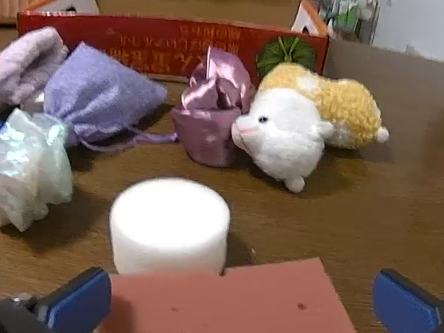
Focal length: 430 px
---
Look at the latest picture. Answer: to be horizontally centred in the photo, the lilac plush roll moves right.
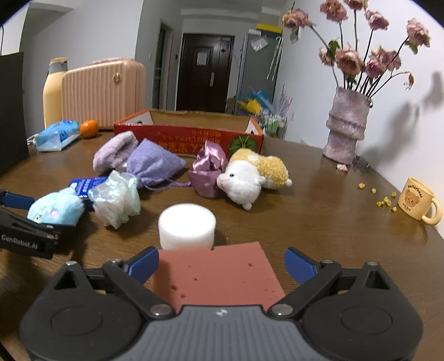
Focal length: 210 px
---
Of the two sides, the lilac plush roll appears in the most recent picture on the left.
